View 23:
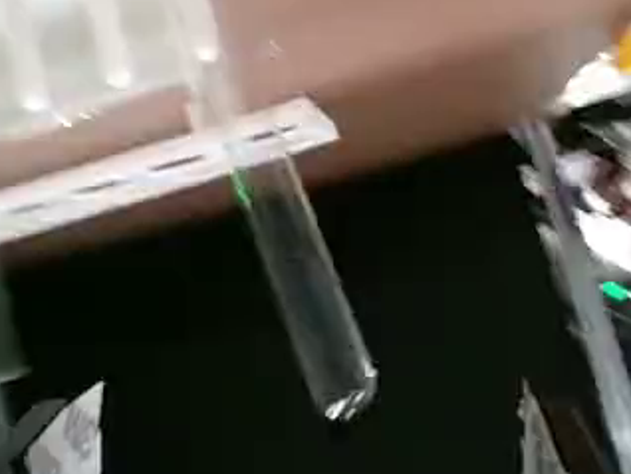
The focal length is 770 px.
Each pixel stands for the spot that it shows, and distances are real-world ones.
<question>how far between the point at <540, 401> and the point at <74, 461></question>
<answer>It comes to 8.3 centimetres.</answer>
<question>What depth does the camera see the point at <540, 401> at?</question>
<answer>The depth is 13.7 centimetres.</answer>
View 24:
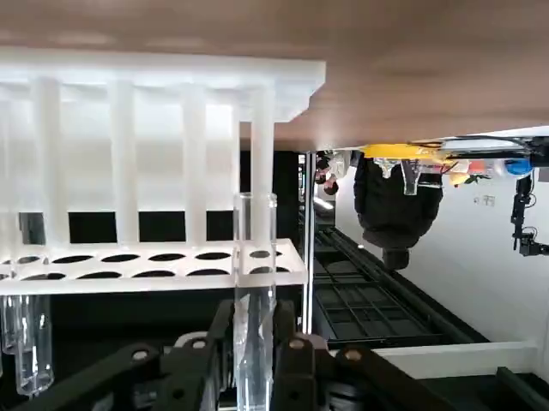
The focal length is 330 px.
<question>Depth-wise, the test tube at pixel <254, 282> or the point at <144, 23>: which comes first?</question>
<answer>It's the point at <144, 23>.</answer>
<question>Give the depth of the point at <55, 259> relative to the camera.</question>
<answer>Its depth is about 15.6 centimetres.</answer>
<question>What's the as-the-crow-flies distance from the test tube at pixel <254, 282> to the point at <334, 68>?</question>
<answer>That's roughly 9.1 centimetres.</answer>
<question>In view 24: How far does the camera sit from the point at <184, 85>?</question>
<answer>It's about 12.9 centimetres away.</answer>
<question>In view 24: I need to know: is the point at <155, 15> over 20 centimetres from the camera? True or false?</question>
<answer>false</answer>
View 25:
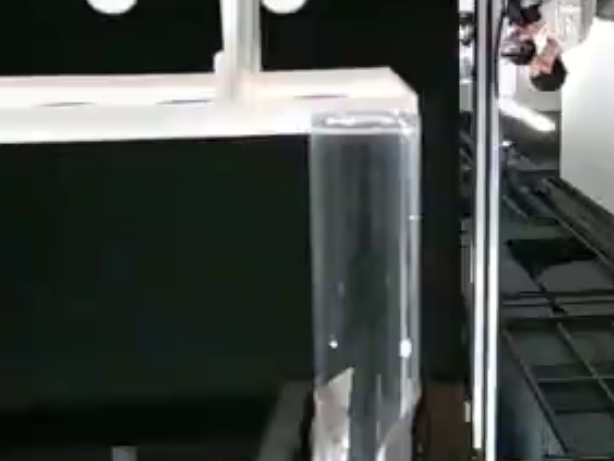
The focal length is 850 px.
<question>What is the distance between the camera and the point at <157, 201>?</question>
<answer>142.1 centimetres or so.</answer>
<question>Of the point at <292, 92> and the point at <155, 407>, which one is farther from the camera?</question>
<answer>the point at <155, 407></answer>
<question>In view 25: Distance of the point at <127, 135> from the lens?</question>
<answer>15.7 centimetres.</answer>
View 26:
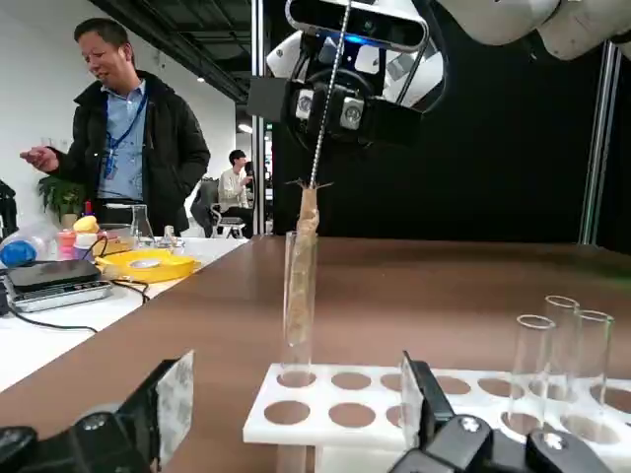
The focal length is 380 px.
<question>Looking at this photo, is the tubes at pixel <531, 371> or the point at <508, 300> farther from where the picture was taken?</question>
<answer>The point at <508, 300> is more distant.</answer>
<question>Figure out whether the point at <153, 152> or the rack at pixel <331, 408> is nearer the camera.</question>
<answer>It looks like the rack at pixel <331, 408> is nearer.</answer>
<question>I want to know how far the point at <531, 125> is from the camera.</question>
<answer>Around 126.7 centimetres.</answer>
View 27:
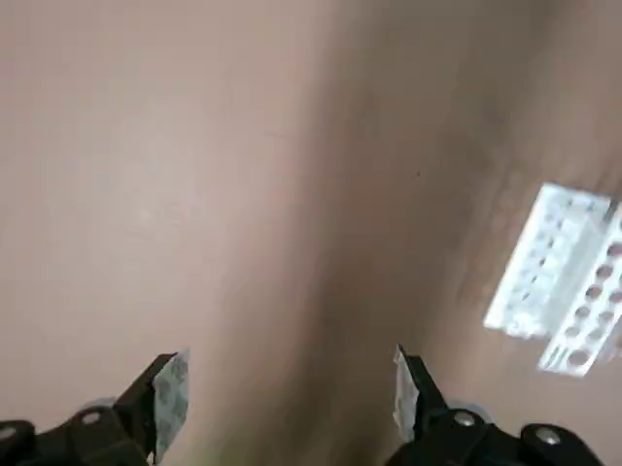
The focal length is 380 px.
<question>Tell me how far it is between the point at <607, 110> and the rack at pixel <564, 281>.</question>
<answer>The distance is about 22.0 centimetres.</answer>
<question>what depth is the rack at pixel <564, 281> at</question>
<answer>Roughly 48.8 centimetres from the viewpoint.</answer>
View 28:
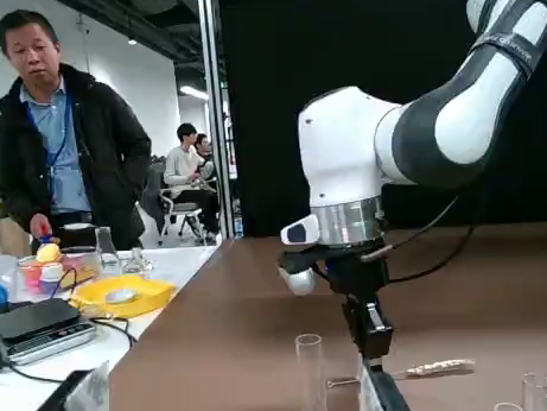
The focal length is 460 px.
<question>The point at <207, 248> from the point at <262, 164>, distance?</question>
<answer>I'd say 32.3 centimetres.</answer>
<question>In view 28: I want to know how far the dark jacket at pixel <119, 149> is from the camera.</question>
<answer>157.8 centimetres from the camera.</answer>
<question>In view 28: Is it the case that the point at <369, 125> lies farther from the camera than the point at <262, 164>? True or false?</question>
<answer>false</answer>
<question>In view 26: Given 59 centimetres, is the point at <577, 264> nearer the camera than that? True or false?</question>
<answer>false</answer>
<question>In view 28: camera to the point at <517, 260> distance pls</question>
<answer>The depth is 103.9 centimetres.</answer>
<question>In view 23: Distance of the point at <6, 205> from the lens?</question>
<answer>About 25.7 centimetres.</answer>
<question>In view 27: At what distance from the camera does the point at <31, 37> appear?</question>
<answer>About 38.3 centimetres from the camera.</answer>
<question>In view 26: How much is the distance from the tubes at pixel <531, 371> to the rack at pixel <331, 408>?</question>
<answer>Somewhere around 9.8 centimetres.</answer>
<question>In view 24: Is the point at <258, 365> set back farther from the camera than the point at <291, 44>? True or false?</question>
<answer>true</answer>
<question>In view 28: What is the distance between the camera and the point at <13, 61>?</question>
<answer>Its depth is about 143.0 centimetres.</answer>
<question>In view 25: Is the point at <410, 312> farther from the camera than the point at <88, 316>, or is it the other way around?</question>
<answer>Probably the point at <88, 316>.</answer>
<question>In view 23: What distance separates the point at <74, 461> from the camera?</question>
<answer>14.3 centimetres.</answer>
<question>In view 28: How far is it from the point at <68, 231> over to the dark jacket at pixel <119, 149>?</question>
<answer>It comes to 40.8 centimetres.</answer>
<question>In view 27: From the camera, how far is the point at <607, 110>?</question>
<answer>Depth: 46.6 centimetres.</answer>
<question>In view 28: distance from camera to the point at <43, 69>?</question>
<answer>Close to 143.3 centimetres.</answer>
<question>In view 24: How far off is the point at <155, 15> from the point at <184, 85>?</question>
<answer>My estimate is 4.8 centimetres.</answer>
